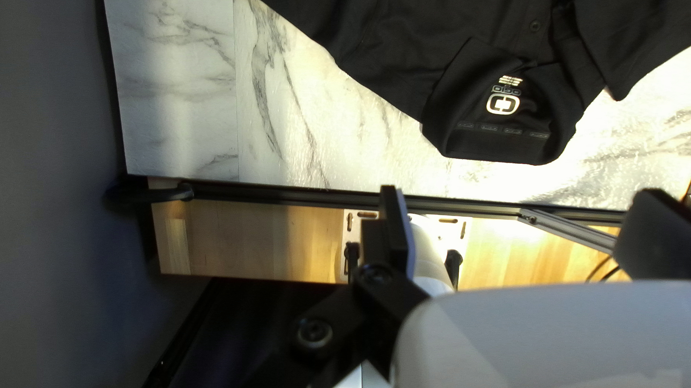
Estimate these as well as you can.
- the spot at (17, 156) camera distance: 0.391 m
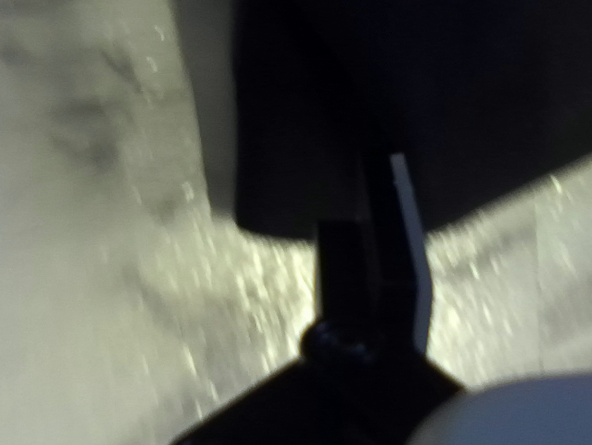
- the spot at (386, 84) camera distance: 0.187 m
